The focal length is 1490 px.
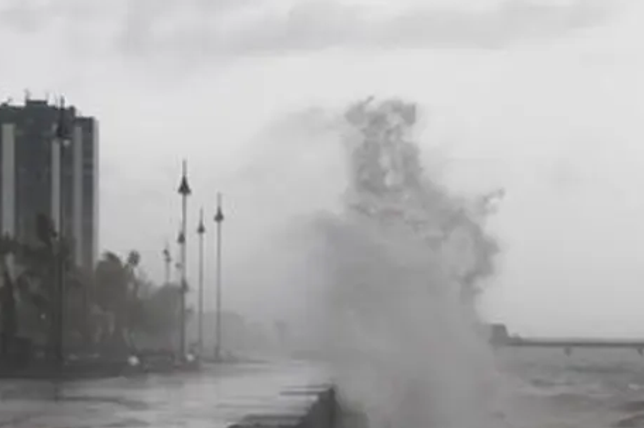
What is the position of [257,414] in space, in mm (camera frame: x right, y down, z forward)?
(-631, 1976, 14678)

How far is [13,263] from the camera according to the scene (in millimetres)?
80847

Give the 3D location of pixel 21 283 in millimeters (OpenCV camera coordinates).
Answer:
(-14614, 3387, 73577)

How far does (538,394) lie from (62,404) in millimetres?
24405

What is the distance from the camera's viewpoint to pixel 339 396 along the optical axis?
2353 cm

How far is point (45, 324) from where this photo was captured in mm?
80621

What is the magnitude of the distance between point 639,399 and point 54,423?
2965 centimetres

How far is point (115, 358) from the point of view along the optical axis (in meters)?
78.3

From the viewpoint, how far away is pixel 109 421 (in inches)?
942

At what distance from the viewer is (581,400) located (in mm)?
48033

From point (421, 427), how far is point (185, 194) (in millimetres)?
51413

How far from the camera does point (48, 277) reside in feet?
241

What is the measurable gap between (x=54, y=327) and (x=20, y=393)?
25.8 m

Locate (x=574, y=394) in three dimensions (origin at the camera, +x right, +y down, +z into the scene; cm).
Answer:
(910, 653, 5318)

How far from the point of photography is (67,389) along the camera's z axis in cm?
4113

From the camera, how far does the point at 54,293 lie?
68723 millimetres

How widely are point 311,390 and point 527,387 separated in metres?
39.3
